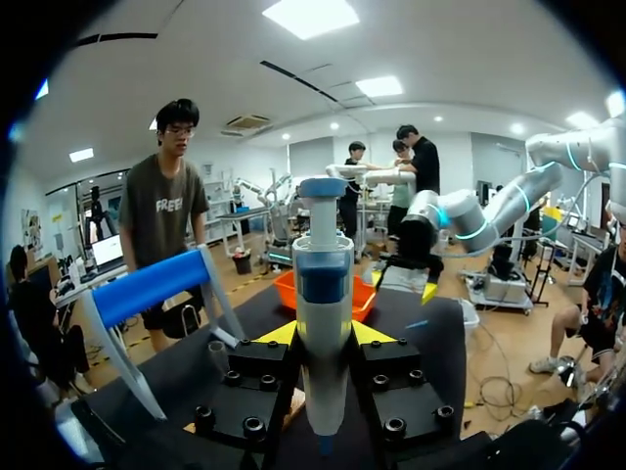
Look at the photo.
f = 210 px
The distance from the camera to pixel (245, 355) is 0.07 metres.
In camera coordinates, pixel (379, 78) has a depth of 2.03 metres.
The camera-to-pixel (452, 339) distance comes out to 0.42 metres.
